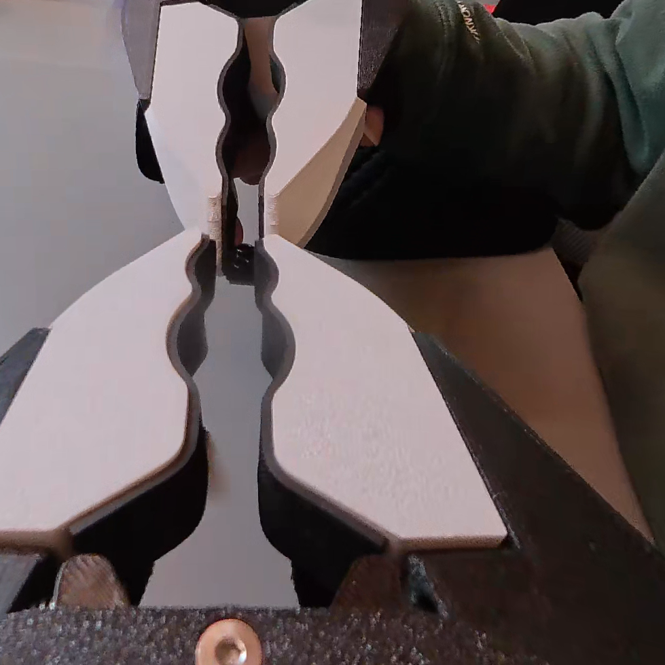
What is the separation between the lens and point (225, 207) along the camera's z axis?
5.64 inches

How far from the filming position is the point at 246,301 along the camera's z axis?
11.14 inches

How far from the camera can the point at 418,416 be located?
84 mm

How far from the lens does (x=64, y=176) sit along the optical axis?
332 mm

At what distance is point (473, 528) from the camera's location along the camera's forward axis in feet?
0.233

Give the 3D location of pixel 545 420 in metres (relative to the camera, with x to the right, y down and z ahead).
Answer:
(0.091, 0.037, 0.268)

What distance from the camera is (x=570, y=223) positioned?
0.382 m

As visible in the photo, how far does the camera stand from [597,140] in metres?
0.331

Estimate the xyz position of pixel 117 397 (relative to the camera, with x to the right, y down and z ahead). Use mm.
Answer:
(-32, 9, 78)

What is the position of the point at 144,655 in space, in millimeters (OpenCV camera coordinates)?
(-17, 29, 50)

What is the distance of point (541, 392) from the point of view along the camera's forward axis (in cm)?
27.9

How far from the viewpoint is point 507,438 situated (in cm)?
8.3
